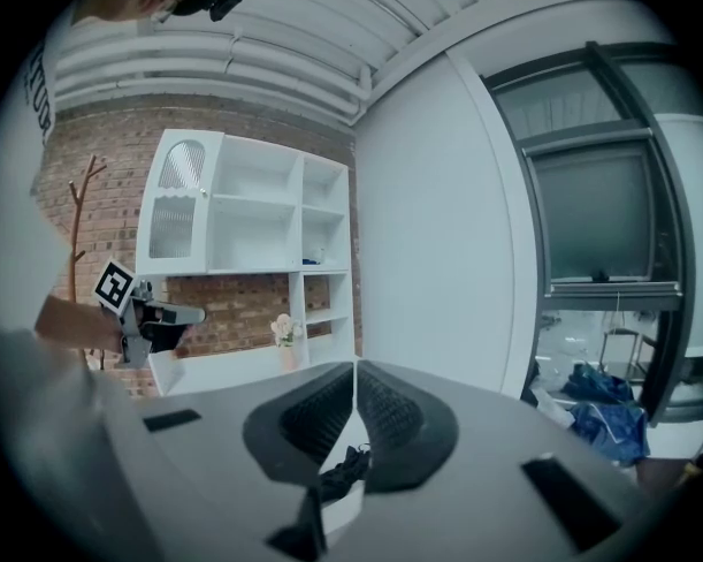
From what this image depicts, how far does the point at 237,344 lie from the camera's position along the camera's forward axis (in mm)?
884

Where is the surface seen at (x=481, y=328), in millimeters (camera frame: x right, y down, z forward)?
(599, 222, 680)

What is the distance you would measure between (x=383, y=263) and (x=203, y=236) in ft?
3.337

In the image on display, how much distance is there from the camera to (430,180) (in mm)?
845

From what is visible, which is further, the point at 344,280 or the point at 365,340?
the point at 365,340

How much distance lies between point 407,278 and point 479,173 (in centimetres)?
67.8

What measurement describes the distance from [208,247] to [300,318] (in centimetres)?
53.2

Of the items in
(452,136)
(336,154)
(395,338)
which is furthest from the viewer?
(336,154)

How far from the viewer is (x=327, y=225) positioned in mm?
1096

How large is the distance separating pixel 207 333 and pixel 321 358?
2.172 feet

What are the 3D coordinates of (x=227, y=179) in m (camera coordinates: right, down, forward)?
(-0.701, -0.572, 0.778)

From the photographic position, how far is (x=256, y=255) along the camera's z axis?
0.884 meters

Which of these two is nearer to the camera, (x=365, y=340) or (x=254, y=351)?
(x=254, y=351)

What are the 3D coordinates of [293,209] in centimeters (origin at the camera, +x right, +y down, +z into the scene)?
(-28.6, -35.7, 80.8)

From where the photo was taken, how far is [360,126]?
50.91 inches

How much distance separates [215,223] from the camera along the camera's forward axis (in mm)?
756

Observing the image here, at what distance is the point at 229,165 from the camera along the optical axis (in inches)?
30.34

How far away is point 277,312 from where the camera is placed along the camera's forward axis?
1.028m

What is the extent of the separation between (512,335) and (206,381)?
1345 millimetres

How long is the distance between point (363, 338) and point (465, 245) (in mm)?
1020

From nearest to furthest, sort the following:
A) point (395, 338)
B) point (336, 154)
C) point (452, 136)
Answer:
point (452, 136), point (395, 338), point (336, 154)

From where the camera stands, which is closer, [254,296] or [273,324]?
[273,324]

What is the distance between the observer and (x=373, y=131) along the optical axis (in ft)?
3.854
